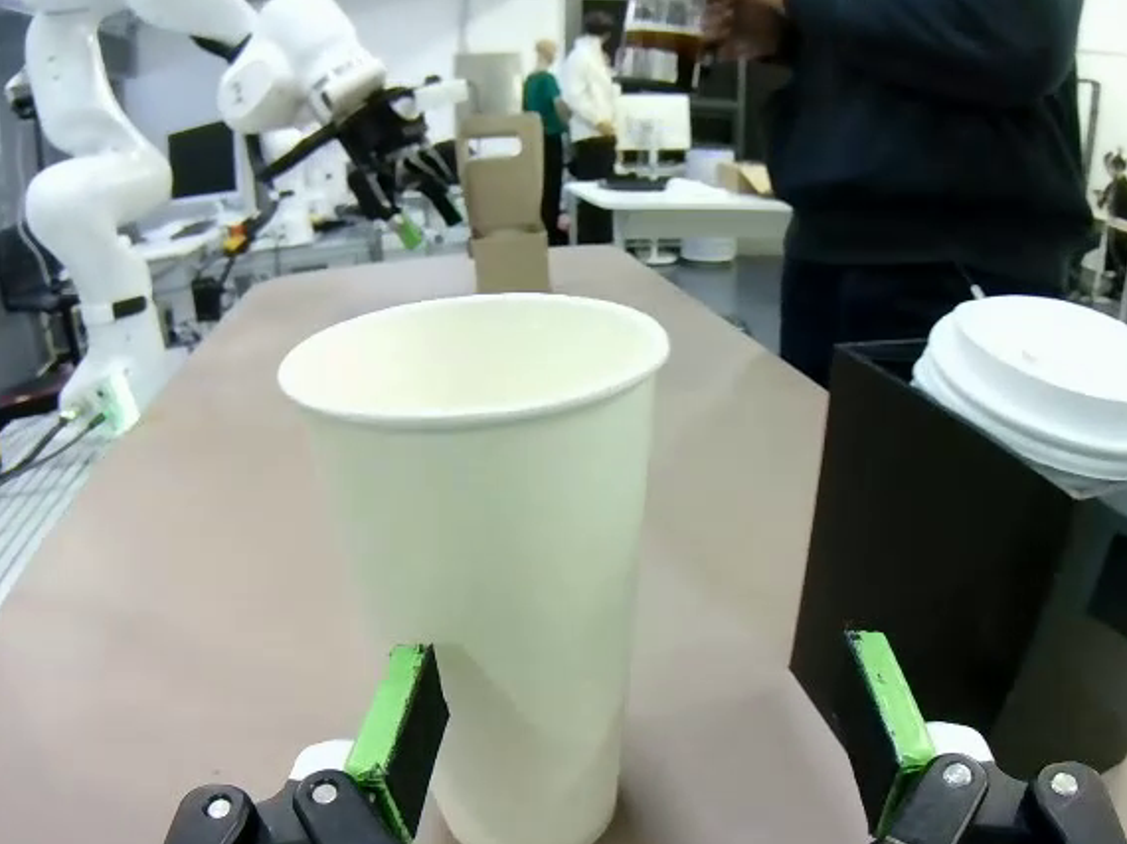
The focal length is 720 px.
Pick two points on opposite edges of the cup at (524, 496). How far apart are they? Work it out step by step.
Actual size ~ 14.0 cm
Edges: (450, 298), (620, 752)
Size in the image = sqrt((620 - 450)**2 + (752 - 298)**2) = 485 px
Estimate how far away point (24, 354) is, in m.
3.034
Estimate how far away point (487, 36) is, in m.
5.534
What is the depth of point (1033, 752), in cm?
18.2
